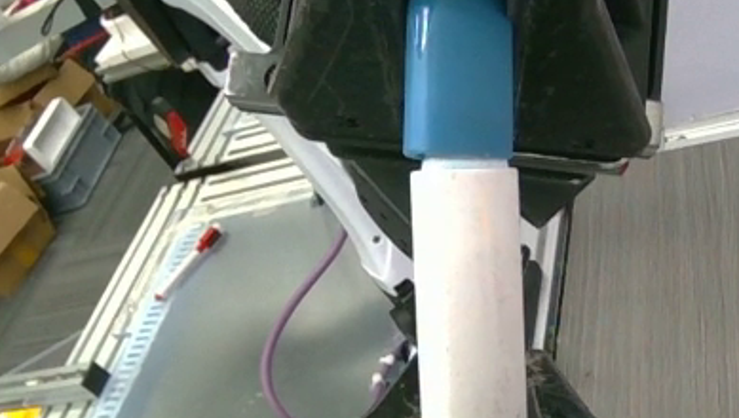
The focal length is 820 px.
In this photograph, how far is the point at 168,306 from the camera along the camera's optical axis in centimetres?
96.4

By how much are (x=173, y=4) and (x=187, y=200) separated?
2.268 ft

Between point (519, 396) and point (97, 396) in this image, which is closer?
point (519, 396)

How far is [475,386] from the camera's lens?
92mm

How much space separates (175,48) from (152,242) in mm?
640

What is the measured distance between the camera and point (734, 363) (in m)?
0.558

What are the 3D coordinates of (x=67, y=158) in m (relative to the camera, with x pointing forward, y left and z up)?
(3.239, 1.092, 0.178)

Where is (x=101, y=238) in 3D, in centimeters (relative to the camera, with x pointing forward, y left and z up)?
(292.0, 88.1, -10.5)

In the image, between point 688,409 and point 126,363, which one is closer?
point 688,409

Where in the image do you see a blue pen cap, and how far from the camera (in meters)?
(458,21), 0.101 meters

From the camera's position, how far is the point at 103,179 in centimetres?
324.4

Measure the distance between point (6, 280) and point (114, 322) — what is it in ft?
7.086

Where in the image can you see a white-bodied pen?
[472, 291]

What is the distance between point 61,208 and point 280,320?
8.438 feet

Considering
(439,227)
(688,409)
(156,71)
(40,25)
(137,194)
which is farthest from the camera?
(137,194)

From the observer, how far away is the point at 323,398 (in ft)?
2.433

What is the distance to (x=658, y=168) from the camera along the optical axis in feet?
2.401

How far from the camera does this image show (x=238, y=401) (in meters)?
0.796

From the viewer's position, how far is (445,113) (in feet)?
0.318
